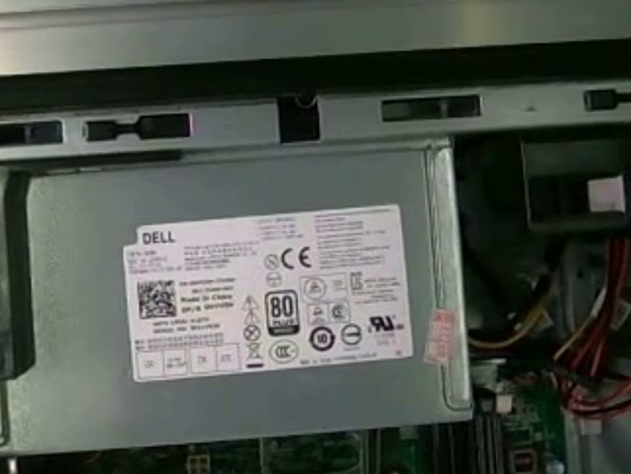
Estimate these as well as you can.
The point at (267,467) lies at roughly 0.344 m from the camera.
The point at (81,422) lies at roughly 0.206 m from the camera.
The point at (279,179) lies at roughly 0.215 m from the camera.
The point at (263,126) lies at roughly 0.205 m from the camera.
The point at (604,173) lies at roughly 0.235 m from the camera.
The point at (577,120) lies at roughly 0.221 m from the camera.
